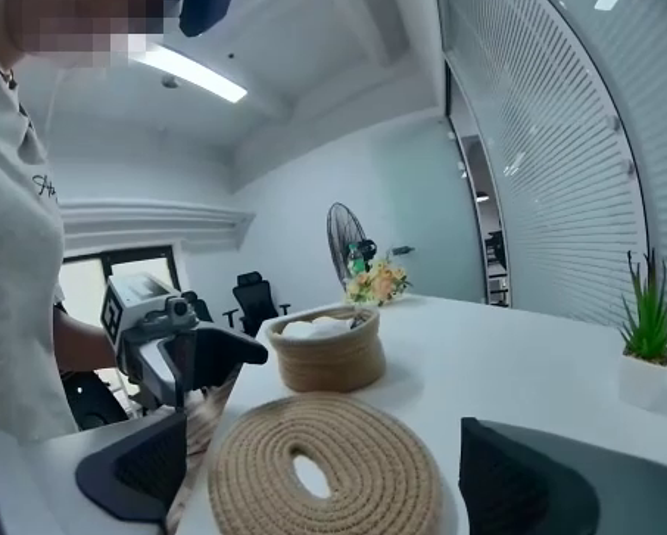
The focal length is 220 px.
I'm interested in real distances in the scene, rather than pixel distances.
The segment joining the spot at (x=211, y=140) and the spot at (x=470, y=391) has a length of 4.0 m.
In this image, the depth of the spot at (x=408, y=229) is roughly 2.3 m.
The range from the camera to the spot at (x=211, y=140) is 3.0 m.
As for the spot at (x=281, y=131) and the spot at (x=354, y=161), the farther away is the spot at (x=281, y=131).
